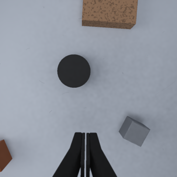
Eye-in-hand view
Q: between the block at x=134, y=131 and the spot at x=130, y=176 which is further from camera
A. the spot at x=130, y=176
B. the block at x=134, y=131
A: A.
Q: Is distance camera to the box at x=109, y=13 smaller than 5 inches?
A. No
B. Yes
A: A.
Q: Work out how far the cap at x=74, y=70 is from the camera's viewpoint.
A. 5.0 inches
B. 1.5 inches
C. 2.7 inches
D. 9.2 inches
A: D.
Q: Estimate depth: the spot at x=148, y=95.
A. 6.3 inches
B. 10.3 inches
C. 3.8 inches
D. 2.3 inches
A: B.
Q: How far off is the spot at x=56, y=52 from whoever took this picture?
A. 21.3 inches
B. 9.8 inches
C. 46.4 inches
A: B.
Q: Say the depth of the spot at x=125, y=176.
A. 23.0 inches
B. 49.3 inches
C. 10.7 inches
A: C.
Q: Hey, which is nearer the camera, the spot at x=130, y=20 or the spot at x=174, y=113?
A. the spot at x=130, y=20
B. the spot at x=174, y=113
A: A.
